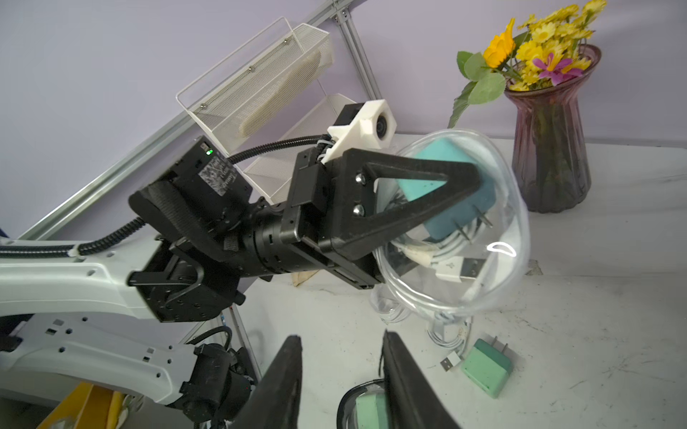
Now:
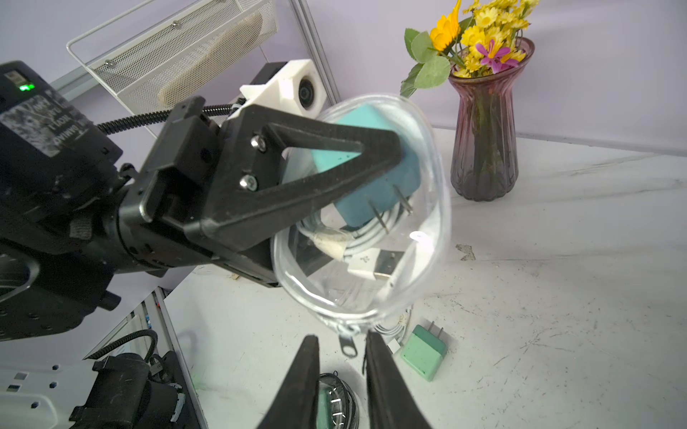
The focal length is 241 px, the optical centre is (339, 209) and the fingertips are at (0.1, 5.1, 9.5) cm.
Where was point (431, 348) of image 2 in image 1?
[495, 364]
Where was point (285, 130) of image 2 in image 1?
[379, 167]
